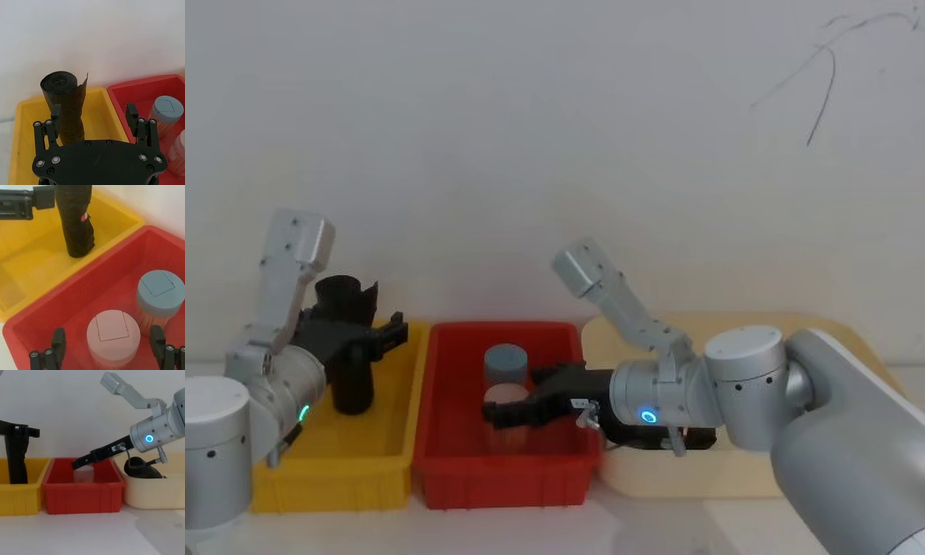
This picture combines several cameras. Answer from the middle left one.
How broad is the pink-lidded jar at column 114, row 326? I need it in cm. 4.9
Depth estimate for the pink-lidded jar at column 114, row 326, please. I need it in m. 0.194
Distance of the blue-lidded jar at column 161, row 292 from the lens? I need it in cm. 20.7
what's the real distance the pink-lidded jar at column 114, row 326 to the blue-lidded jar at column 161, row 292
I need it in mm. 61
